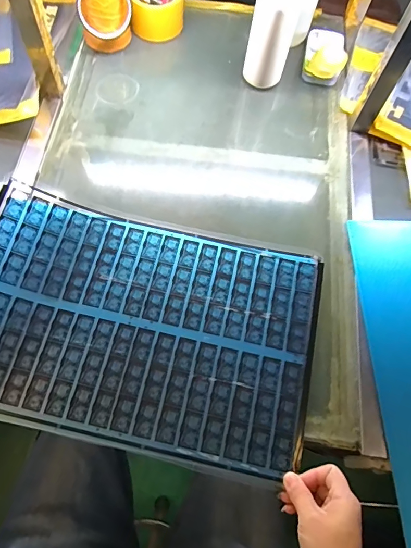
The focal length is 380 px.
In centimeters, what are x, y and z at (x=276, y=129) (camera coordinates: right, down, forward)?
(11.7, -23.6, 65.0)

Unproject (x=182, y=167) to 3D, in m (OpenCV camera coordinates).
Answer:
(-0.037, -0.162, 0.598)

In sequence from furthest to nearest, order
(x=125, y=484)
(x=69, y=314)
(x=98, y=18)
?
(x=98, y=18) → (x=125, y=484) → (x=69, y=314)

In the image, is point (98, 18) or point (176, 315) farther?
point (98, 18)

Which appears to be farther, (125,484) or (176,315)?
(125,484)

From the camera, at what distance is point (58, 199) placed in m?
0.531

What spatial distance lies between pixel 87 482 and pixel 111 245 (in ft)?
1.078

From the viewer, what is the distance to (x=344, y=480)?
41.0 centimetres

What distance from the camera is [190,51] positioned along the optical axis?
71.0cm

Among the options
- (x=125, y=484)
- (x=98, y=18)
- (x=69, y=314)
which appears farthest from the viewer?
(x=98, y=18)

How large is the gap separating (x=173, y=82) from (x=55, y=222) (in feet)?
1.140

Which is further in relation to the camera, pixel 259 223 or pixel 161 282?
pixel 259 223

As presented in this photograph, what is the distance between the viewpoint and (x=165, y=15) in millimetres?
683

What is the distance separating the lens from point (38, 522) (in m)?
0.445

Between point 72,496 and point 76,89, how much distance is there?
2.052ft

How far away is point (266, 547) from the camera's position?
0.477 m

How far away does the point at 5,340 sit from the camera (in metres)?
0.459

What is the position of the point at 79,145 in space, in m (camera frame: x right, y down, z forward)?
(-0.199, -0.203, 0.611)

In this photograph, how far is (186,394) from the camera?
1.503 feet

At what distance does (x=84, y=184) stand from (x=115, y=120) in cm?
13.2

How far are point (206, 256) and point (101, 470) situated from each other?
0.340 m

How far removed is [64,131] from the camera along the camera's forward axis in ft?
2.029

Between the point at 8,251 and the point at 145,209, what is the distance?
0.195 metres
